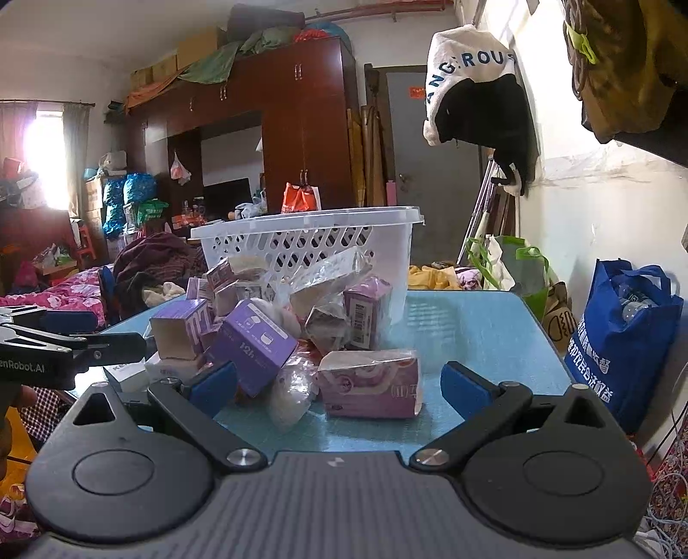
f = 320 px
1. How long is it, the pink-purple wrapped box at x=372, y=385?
~6.7 centimeters
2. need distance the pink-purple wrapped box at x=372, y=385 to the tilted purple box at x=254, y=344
~8.0 centimeters
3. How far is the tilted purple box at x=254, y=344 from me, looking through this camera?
~19.5 centimeters
